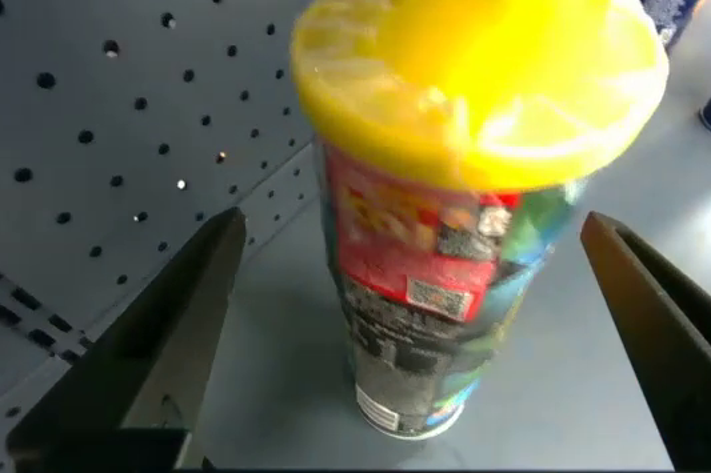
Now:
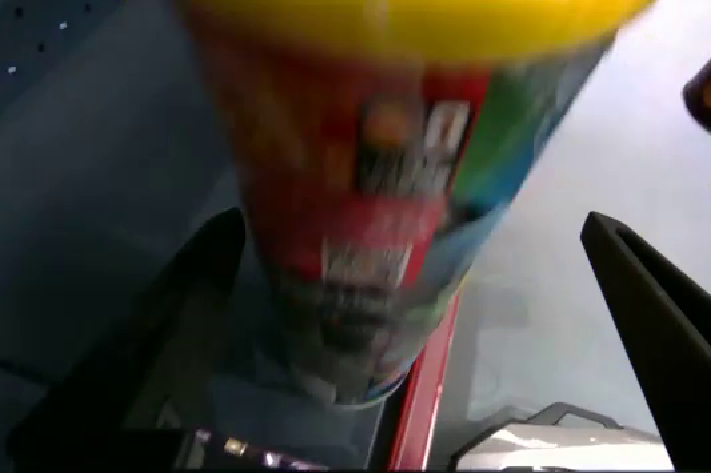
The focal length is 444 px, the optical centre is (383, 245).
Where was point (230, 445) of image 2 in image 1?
out of view
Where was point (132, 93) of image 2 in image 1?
hidden
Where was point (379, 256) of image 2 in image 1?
moved
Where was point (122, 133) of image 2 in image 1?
hidden
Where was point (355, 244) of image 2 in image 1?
moved
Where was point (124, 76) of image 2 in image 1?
hidden
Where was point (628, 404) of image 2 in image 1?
out of view
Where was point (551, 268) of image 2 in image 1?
out of view
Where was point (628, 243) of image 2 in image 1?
on the gripper
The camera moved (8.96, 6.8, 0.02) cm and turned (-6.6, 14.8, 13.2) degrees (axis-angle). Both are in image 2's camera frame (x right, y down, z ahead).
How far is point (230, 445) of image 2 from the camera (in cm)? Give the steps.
Match in image 1: out of view, so can't triangulate
Estimated depth ≈ 20.6 cm
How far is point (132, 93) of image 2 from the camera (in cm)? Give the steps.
Match in image 1: hidden, so can't triangulate
Estimated depth ≈ 31.6 cm
